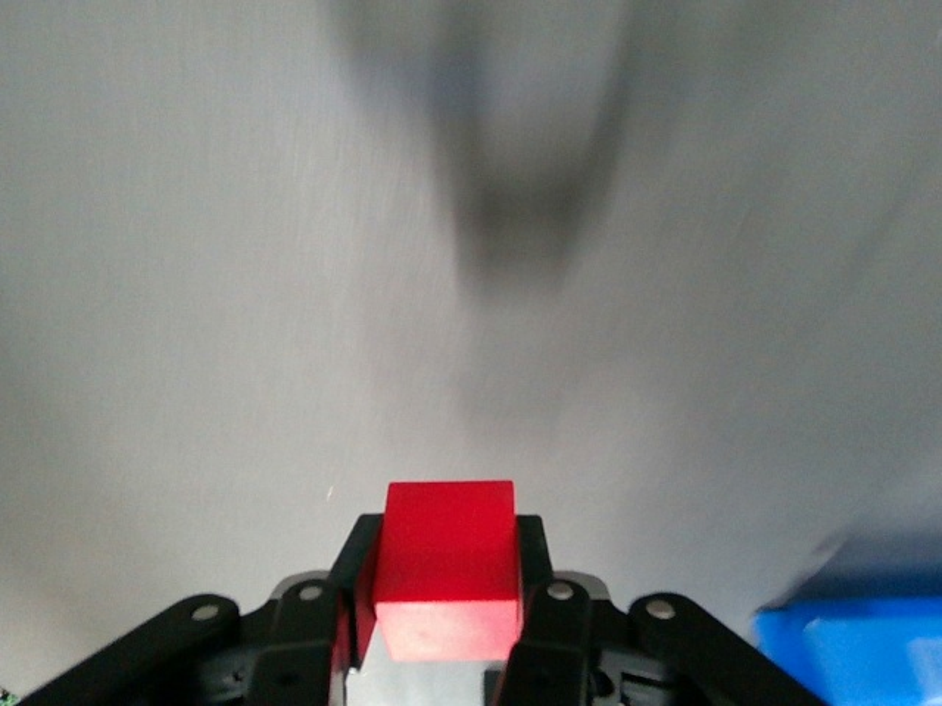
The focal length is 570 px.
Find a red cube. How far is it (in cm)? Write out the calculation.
Location: (446, 587)
Opposite edges: (447, 483), (447, 659)
Apparent span = 659 - 483 = 176 px
True span ≈ 4.5 cm
Depth = focal length · true span / apparent span = 570 · 4.5 / 176 = 14.6 cm
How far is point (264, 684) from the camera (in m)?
0.085
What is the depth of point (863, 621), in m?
0.326
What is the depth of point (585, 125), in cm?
16.9
